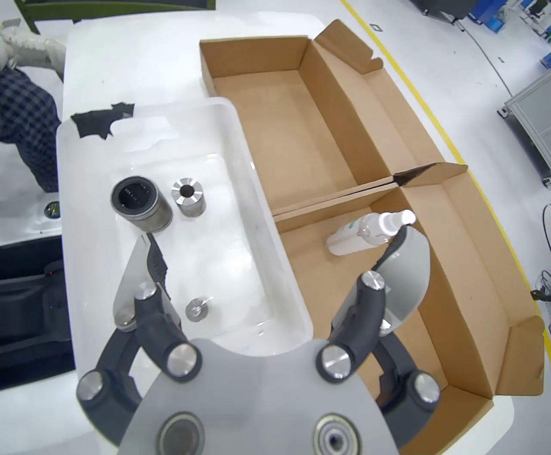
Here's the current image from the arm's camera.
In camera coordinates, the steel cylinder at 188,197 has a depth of 0.274 m.
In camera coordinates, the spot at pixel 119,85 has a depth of 0.349 m.
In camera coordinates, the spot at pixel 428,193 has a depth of 0.347 m.
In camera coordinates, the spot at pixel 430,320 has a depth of 0.298 m.
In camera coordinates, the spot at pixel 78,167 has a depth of 0.232 m.
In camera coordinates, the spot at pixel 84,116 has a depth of 0.212 m.
